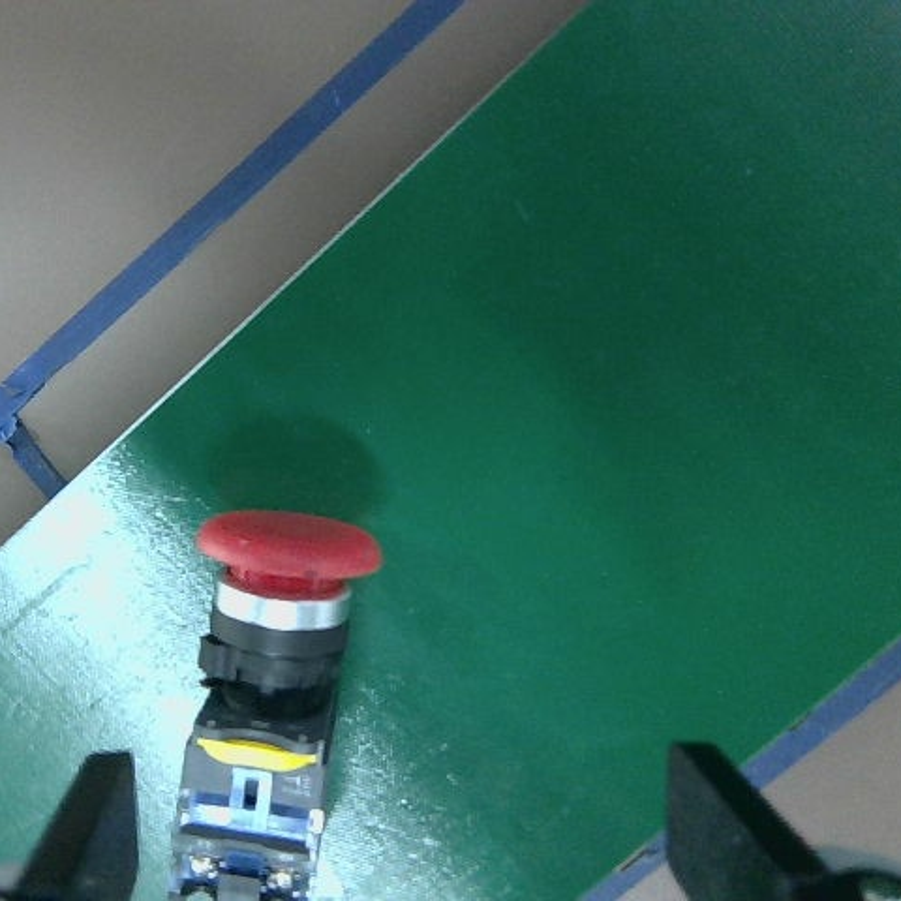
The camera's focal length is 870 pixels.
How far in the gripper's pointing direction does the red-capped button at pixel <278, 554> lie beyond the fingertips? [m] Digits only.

0.027

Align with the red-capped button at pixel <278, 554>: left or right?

left

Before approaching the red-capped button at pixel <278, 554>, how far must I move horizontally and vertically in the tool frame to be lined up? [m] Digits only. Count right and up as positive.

(-0.023, 0.034)

